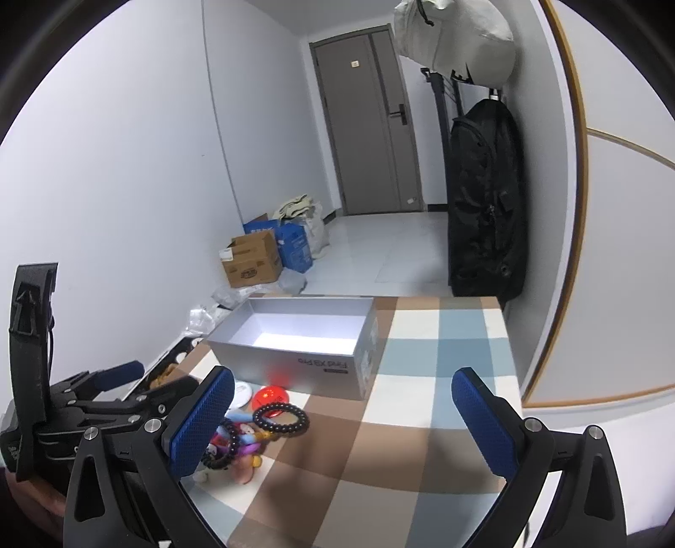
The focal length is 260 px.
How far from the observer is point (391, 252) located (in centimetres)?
165.1

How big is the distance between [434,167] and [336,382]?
2.436 meters

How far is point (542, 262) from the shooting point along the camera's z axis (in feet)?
1.169

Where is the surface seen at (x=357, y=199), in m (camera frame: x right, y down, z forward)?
(0.125, -0.972, 2.572)

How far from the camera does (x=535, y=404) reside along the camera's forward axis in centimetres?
44.1

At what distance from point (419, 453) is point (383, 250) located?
1.575 meters

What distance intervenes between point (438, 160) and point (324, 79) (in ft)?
4.607

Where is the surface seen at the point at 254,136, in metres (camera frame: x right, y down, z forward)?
(-0.596, -1.027, 1.410)

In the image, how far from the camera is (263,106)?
143.2cm

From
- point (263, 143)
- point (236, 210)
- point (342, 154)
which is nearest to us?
point (236, 210)

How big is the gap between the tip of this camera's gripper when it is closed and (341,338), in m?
0.204

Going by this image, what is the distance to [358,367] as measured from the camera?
0.229 m

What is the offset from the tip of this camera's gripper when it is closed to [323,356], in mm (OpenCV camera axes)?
(-20, 20, 95)

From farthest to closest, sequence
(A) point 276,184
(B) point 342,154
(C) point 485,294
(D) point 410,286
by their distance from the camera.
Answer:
(B) point 342,154 → (A) point 276,184 → (D) point 410,286 → (C) point 485,294

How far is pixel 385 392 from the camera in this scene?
248mm

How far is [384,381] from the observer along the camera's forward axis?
262 millimetres

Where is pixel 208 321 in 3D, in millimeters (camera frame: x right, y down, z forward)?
(-622, 129, 1067)

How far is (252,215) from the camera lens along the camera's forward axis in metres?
1.495

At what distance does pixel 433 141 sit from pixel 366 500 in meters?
2.543

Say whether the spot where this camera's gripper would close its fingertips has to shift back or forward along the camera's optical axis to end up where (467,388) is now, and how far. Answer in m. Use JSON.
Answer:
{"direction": "back", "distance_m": 0.039}

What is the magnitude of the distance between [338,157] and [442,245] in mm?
1492

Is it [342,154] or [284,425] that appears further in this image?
[342,154]

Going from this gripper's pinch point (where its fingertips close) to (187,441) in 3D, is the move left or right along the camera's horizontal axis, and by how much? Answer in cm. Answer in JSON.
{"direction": "left", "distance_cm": 5.2}

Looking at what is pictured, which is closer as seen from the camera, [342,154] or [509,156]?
[509,156]

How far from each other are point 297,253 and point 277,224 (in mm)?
218

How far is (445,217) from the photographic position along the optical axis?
216.2 cm
